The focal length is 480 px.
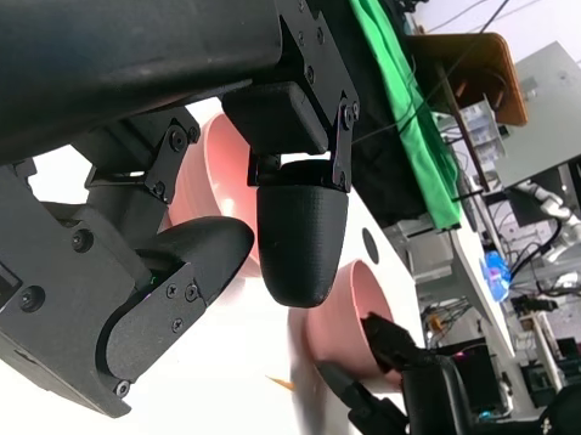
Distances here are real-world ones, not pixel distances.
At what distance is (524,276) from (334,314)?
271.0cm

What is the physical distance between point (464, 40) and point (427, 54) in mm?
117

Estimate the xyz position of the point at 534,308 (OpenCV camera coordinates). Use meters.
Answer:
(1.949, 0.722, 3.877)

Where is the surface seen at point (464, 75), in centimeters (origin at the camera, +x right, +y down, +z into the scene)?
(42.8, -34.8, 116.0)

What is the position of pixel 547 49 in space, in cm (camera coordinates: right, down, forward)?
(90.9, -59.6, 165.8)

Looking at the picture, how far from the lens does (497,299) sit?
148.1 cm

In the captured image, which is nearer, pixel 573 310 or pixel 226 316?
pixel 226 316

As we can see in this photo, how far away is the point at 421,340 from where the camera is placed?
31.94 inches

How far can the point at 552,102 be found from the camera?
4.943ft

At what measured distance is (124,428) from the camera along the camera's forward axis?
23.8cm

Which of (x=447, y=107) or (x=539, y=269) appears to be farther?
(x=539, y=269)

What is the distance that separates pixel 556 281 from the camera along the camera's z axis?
2.792 m

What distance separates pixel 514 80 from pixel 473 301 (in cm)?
66.2

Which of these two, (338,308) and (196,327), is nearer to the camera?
(196,327)

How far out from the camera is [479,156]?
1.135m

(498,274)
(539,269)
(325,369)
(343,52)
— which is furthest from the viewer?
(539,269)

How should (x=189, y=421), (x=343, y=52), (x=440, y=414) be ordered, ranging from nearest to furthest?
(x=189, y=421) → (x=440, y=414) → (x=343, y=52)

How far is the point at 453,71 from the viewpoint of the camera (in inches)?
46.19

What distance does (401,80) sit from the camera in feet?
3.381

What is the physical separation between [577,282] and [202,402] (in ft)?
10.156

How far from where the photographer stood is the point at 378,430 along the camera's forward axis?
13.85 inches

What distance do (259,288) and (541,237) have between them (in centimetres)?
288.6

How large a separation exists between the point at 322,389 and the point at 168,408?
0.662 feet
